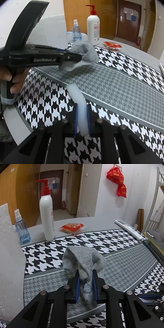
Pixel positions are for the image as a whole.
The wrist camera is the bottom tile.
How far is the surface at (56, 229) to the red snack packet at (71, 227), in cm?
7.2 cm
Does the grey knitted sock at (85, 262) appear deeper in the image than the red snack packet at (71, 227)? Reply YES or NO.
NO
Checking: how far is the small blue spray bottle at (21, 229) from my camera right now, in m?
0.203 m
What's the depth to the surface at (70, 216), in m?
2.532 m
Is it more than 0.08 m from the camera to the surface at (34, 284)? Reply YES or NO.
YES
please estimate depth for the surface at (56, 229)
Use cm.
30.4 cm
